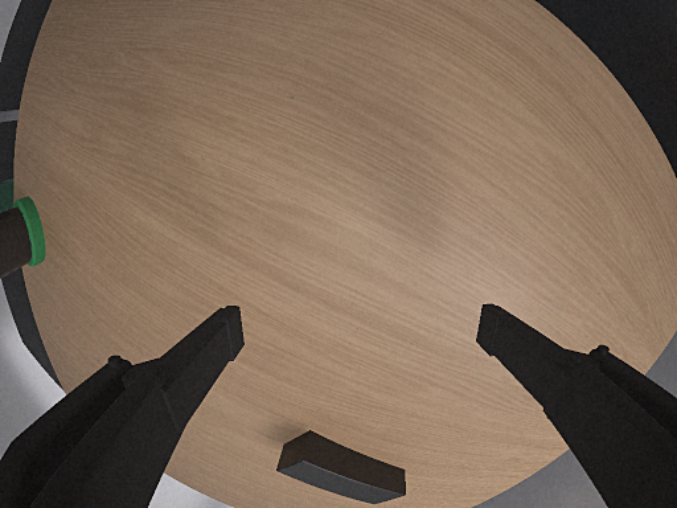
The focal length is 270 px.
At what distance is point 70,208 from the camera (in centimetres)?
16.8

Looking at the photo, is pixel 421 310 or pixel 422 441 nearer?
pixel 421 310

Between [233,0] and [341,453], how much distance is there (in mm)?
370

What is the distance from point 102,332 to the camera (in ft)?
0.724

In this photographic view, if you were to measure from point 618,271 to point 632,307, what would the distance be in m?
0.061

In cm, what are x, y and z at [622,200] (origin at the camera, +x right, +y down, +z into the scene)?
(20.2, -3.8, 11.5)

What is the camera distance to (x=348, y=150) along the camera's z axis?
0.435 ft

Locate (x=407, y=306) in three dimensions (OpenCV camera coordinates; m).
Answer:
(0.042, 0.032, 0.161)

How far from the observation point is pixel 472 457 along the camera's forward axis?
0.224 metres

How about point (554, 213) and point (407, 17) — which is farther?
point (554, 213)

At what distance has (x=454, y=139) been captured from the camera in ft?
0.406

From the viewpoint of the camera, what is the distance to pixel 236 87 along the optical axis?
0.125 m

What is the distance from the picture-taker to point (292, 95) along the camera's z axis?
4.92 inches

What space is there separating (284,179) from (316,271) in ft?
0.185

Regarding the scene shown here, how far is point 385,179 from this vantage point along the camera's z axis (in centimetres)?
13.6

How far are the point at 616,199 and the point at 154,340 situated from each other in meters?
0.397

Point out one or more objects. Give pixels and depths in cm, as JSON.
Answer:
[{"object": "block", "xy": [340, 470], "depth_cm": 19.9}]

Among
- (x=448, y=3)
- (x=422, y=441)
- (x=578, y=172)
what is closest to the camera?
(x=448, y=3)
